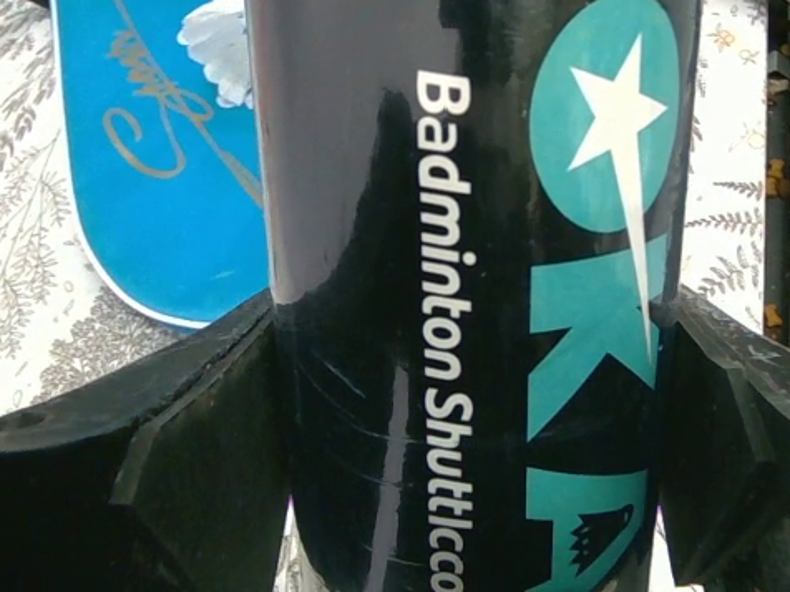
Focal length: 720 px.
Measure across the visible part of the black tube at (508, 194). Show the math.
Actual size ~ 5.3 cm
Endpoints: (266, 194), (682, 194)
Size in pixels = 682 - 266 = 416 px
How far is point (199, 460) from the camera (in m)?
0.09
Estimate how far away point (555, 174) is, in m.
0.08
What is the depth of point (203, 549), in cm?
9.0
